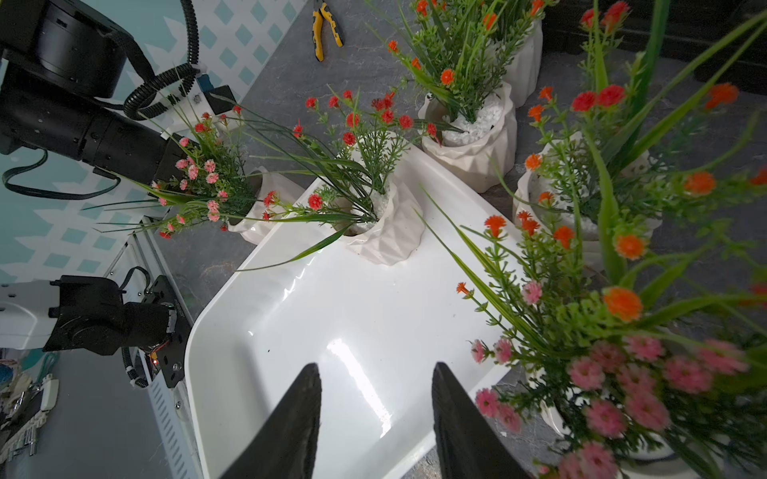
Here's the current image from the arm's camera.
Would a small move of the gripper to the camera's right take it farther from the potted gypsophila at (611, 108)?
No.
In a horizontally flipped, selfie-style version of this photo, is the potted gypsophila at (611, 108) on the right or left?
Left.
